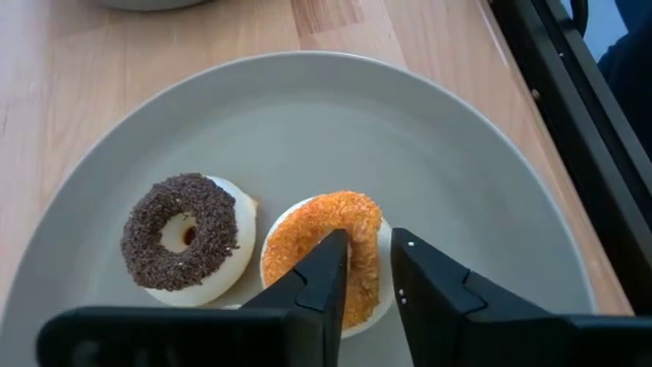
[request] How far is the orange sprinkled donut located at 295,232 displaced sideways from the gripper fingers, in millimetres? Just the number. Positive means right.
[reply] -20
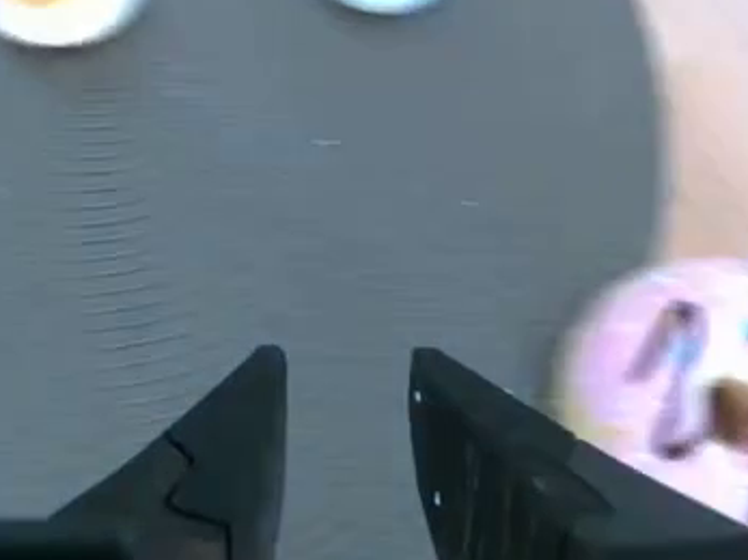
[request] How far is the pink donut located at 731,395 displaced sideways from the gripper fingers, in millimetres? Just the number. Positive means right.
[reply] 93
